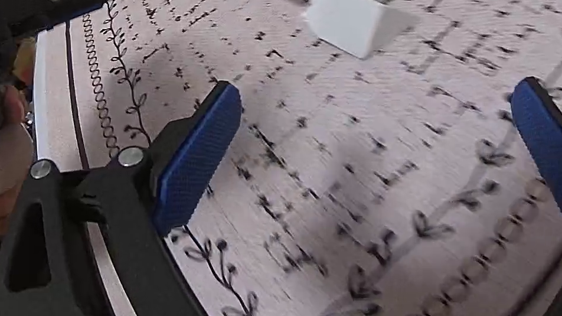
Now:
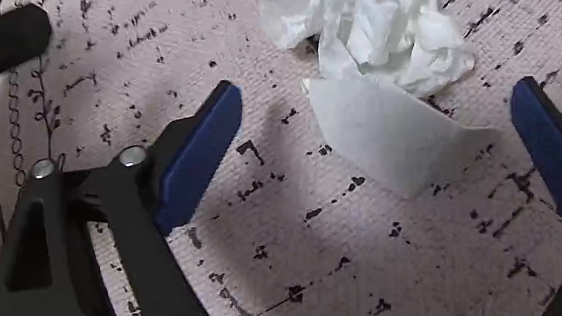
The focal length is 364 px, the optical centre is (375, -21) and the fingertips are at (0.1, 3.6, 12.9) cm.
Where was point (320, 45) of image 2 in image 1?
out of view
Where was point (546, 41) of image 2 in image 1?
out of view
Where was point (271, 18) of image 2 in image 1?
out of view
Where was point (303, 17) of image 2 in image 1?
out of view
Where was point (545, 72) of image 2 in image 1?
out of view
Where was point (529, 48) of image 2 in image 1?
out of view
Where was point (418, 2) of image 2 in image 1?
out of view
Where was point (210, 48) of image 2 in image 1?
[245, 12]
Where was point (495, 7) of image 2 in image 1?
out of view
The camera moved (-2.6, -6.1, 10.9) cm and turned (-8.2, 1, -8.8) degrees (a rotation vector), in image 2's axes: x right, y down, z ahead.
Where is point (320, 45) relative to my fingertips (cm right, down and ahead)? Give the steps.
In image 1: out of view, so can't triangulate
Depth ≈ 13.5 cm
Right of the camera = (x - centre x) × depth / focal length = (320 - 375) × 13.5 / 364 = -2.0 cm
Down from the camera = (y - centre y) × depth / focal length = (45 - (-21)) × 13.5 / 364 = 2.4 cm
Offset = (right, down, depth) - fingertips = (-2.0, 2.4, 13.5) - (0.1, 3.6, 12.9) = (-2.1, -1.2, 0.6) cm
Is that point where the fingertips would close? maybe
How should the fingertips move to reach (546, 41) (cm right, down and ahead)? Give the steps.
In image 1: out of view, so can't triangulate
Depth ≈ 15.0 cm
Right of the camera ≈ 7.8 cm
Down from the camera ≈ 2.8 cm
Offset = (right, down, depth) - fingertips = (7.8, 2.8, 15.0) - (0.1, 3.6, 12.9) = (7.7, -0.8, 2.1) cm
Is that point where the fingertips would close? no
